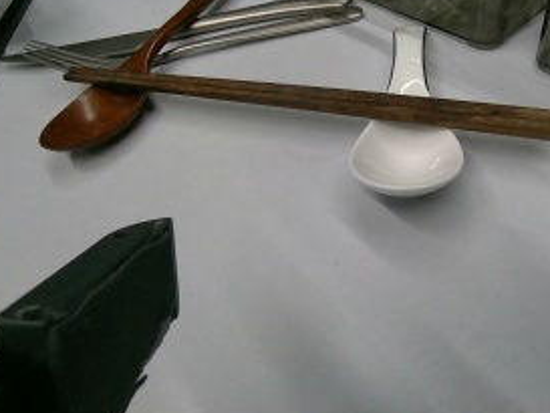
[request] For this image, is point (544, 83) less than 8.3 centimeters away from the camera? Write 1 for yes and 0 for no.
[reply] 0
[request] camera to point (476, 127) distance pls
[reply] 15.9 centimeters
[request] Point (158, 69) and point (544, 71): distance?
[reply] 21.0 centimeters
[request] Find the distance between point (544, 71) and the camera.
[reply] 18.8 centimeters
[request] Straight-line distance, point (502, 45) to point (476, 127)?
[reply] 7.9 centimeters
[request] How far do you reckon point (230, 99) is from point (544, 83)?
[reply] 14.6 centimeters
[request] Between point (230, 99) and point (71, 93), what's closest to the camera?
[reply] point (230, 99)
